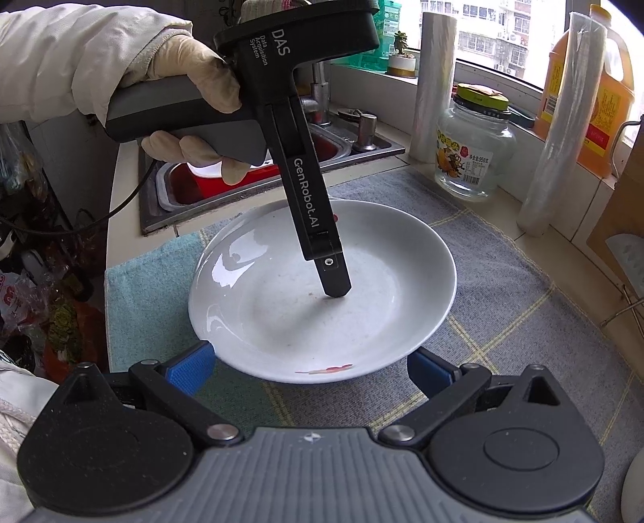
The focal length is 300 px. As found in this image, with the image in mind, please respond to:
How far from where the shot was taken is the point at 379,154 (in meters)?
0.445

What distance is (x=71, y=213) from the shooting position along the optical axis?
1367mm

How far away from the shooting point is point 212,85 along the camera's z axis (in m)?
0.139

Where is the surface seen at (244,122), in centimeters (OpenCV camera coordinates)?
(-4.3, -9.9, 17.1)

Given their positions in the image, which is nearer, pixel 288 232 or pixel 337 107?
pixel 288 232

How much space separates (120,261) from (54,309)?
1176mm

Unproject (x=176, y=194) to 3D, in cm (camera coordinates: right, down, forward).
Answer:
(-21.5, -13.0, 43.0)

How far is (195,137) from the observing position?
0.550 ft

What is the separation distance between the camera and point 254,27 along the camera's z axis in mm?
108

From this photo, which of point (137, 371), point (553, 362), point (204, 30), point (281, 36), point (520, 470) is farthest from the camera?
point (204, 30)

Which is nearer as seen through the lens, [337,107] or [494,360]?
[494,360]

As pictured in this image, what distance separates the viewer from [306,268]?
200mm

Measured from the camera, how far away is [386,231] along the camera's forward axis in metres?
0.205

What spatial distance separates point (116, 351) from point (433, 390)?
0.835ft

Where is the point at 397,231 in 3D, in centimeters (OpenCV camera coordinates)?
(5.9, -3.1, 20.0)

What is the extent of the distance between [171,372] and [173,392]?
0.024 meters

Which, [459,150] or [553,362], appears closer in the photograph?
[553,362]

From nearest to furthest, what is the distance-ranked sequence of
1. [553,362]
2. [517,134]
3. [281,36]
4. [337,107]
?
[281,36], [553,362], [517,134], [337,107]

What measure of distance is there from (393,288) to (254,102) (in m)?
0.137

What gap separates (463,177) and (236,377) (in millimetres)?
361

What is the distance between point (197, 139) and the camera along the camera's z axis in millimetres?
167

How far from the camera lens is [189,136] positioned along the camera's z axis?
166mm

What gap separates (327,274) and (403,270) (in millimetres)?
54
